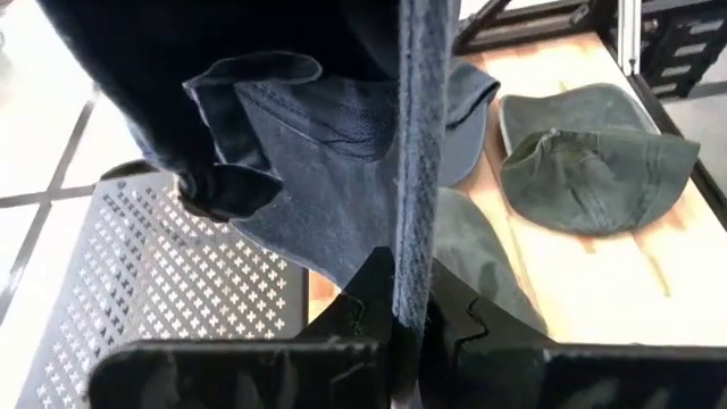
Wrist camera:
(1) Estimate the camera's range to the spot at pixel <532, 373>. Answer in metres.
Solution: 0.039 m
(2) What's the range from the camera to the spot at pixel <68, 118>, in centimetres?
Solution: 210.7 cm
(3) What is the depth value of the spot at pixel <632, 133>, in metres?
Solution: 0.439 m
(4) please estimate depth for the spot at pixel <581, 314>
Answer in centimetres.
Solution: 39.0 cm
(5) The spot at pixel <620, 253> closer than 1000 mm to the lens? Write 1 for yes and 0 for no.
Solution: 1
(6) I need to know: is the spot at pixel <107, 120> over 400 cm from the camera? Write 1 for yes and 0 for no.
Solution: 0
